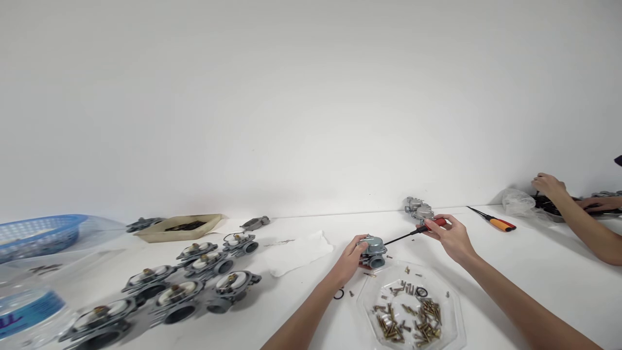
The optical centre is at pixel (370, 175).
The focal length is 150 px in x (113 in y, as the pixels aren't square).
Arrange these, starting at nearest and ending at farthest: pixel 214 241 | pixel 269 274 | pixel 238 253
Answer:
pixel 269 274, pixel 238 253, pixel 214 241

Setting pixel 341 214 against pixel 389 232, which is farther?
pixel 341 214

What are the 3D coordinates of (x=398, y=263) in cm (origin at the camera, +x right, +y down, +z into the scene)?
(7.2, 30.3, 40.3)

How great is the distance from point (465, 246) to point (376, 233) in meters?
0.28

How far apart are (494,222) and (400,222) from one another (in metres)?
0.37

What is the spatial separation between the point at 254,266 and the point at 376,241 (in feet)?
1.09

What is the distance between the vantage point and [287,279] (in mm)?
366

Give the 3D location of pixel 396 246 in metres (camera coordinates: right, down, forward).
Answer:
(0.078, 0.286, 0.470)

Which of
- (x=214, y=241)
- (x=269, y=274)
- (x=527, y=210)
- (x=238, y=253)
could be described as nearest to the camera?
(x=269, y=274)

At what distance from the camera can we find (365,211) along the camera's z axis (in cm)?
71.1

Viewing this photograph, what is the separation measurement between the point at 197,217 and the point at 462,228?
98.4 cm

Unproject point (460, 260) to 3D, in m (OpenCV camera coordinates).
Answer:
(0.188, 0.236, 0.325)

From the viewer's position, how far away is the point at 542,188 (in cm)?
60.4

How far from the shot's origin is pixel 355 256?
1.085ft

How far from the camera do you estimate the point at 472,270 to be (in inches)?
12.17

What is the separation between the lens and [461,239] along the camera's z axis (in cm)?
33.9

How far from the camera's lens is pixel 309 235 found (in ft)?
1.74

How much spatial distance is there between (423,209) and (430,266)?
0.22m

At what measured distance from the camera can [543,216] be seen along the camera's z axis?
0.61 m

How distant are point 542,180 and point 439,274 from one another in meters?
0.63

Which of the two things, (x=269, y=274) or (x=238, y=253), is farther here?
(x=238, y=253)

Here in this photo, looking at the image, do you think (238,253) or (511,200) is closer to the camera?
(238,253)

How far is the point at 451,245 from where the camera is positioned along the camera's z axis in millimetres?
336
